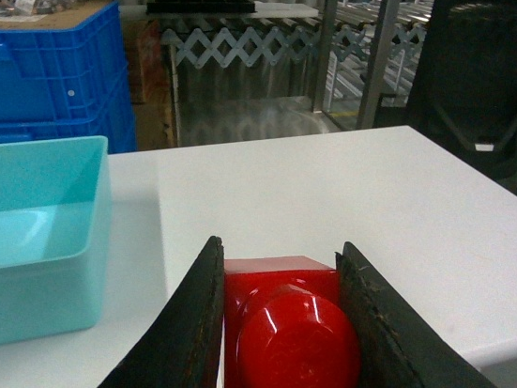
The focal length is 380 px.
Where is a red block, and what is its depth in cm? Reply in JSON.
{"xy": [287, 333], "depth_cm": 7.4}
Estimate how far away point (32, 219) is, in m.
0.508
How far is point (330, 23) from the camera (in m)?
1.385
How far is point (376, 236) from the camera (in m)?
0.514
